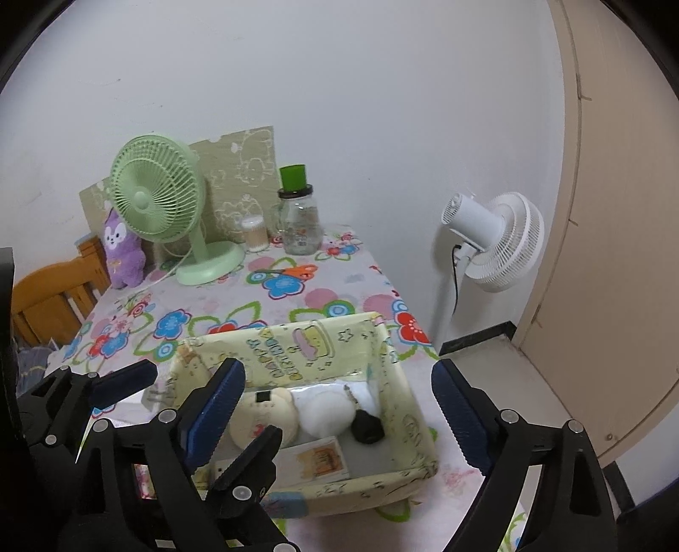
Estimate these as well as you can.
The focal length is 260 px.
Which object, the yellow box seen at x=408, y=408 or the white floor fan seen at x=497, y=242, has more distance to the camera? white floor fan
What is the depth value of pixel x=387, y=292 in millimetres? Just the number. 427
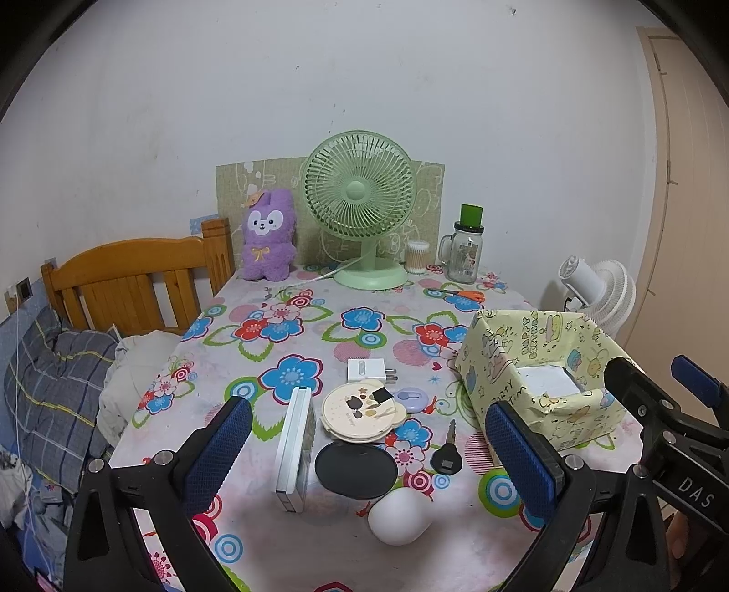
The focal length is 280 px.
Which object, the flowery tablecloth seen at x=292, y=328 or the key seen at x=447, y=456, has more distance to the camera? flowery tablecloth
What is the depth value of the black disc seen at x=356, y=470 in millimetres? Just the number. 222
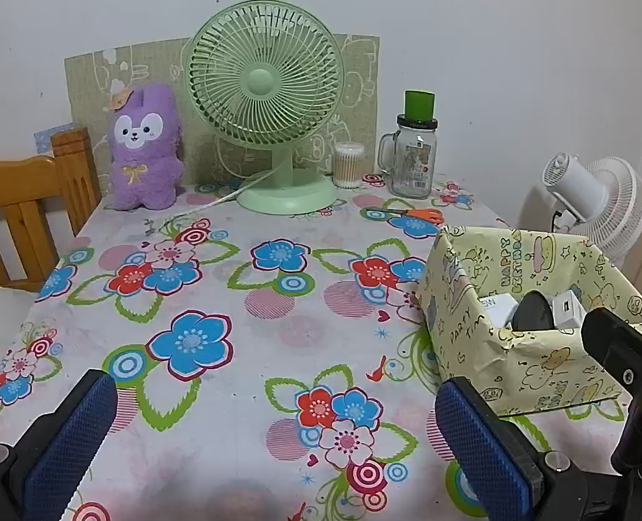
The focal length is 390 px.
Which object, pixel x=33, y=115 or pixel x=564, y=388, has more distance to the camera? pixel x=33, y=115
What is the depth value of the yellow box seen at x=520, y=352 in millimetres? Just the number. 230
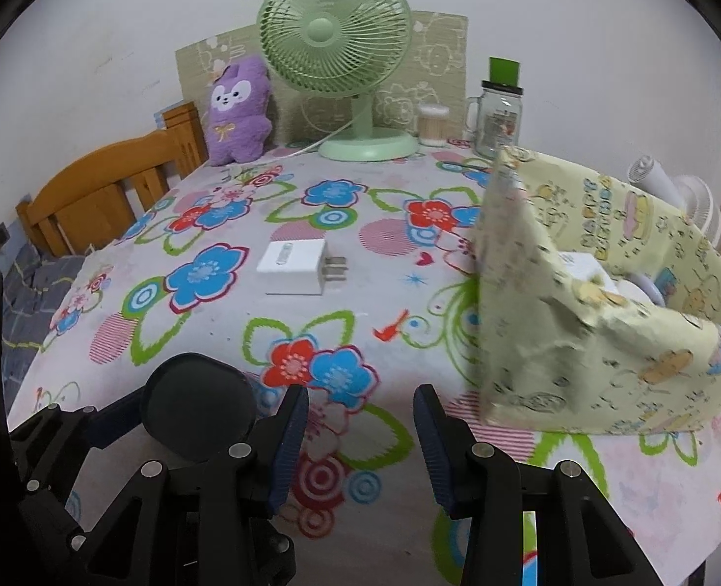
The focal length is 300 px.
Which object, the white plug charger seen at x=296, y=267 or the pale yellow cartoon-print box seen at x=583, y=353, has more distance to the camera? white plug charger
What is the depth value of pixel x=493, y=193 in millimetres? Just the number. 161
